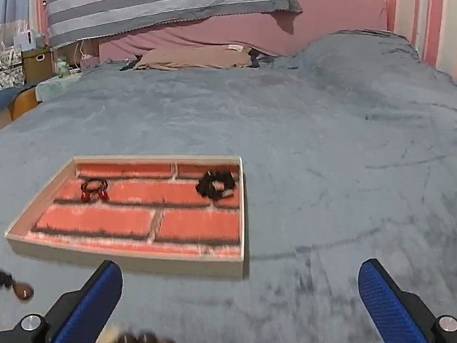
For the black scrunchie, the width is 0.064 m.
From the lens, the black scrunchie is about 0.483 m away.
